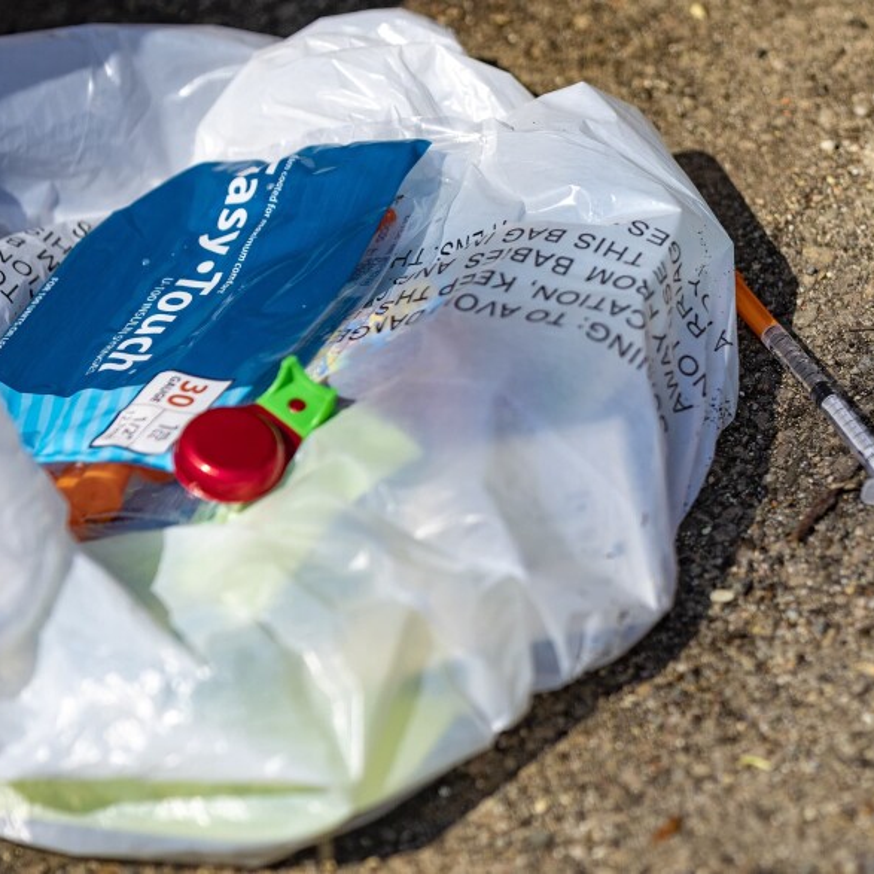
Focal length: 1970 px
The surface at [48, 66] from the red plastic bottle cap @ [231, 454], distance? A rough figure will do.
About 8 inches
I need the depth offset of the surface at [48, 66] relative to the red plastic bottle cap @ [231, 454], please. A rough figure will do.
About 6 inches
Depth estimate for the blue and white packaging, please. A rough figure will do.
About 23 inches
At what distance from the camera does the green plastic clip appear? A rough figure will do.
About 21 inches
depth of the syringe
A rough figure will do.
About 23 inches
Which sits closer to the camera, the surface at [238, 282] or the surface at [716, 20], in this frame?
The surface at [238, 282]
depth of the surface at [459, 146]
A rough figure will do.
About 25 inches
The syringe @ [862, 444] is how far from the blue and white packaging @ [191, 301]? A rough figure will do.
About 8 inches
